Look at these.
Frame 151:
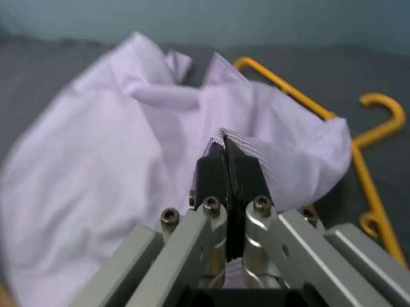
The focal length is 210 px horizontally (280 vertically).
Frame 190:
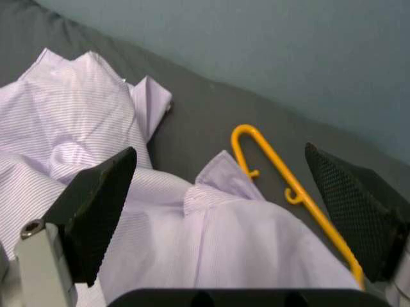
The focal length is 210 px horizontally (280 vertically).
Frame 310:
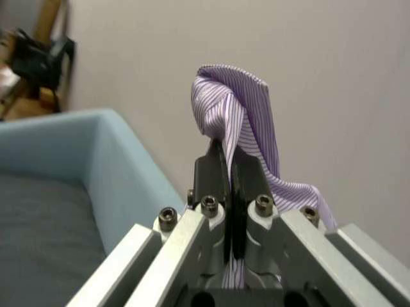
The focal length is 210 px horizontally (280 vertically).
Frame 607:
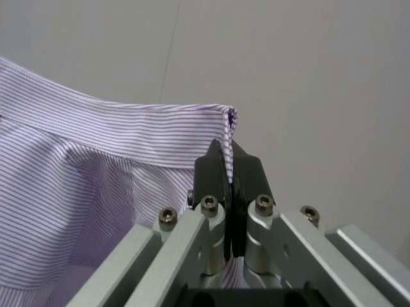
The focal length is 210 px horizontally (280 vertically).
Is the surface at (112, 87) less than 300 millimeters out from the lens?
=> no
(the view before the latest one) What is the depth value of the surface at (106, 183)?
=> The camera is 1117 millimeters from the surface at (106, 183).
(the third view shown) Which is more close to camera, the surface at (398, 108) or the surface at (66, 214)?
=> The surface at (398, 108), I think.
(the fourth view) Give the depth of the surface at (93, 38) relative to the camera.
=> Somewhere near 630 millimeters.
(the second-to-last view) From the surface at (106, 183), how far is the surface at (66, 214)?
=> Around 211 millimeters, point to point.
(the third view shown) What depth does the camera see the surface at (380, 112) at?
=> About 436 millimeters.
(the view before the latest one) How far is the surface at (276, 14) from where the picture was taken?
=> Maybe 639 millimeters.
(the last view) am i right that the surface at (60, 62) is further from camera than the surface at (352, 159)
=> yes
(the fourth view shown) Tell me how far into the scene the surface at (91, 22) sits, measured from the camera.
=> 621 millimeters.
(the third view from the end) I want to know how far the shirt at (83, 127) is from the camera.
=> I'd say 222 millimeters.
